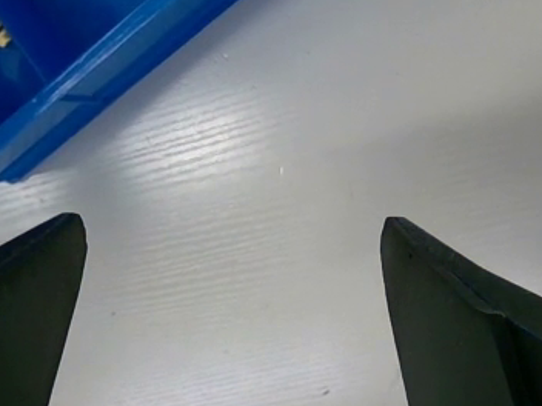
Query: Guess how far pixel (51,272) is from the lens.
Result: 5.0 inches
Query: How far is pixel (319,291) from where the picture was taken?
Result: 14.5 inches
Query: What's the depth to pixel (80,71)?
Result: 11.1 inches
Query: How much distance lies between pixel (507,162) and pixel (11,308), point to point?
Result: 11.7 inches
